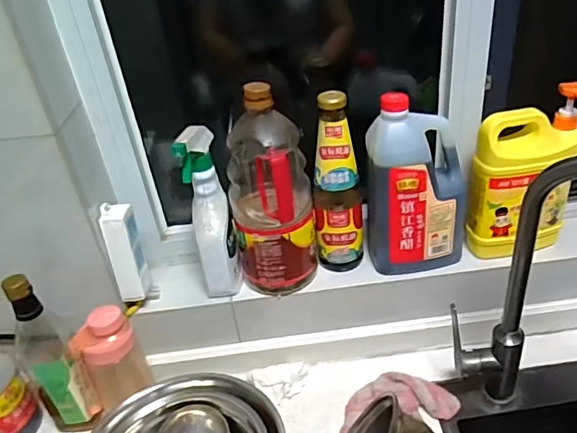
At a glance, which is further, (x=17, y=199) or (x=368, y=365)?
(x=368, y=365)

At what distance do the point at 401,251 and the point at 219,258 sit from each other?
0.839ft

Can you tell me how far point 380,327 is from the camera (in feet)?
2.60

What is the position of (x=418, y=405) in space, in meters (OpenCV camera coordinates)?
(0.183, 0.263, 0.698)

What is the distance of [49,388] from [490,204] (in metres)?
0.64

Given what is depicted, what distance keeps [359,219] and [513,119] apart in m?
0.25

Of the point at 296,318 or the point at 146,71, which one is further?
the point at 146,71

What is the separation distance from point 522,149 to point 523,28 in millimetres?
199

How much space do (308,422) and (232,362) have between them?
0.478 ft

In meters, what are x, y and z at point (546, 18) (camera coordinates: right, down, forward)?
(0.548, -0.418, 1.047)

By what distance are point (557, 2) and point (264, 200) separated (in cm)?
80.3

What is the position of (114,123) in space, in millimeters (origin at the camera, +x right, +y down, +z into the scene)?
(-229, -124, 720)

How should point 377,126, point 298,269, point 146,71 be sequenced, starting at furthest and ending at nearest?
point 146,71 > point 298,269 > point 377,126

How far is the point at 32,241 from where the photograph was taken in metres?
0.71

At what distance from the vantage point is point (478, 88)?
0.71 m

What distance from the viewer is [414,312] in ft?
2.55

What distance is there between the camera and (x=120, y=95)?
0.71 m

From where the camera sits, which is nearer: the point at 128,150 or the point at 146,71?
the point at 128,150

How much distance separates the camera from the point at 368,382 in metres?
0.76

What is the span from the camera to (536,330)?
816 mm

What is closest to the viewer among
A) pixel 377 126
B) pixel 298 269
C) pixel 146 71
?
pixel 377 126

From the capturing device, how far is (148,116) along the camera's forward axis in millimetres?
2331

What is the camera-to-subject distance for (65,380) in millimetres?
688
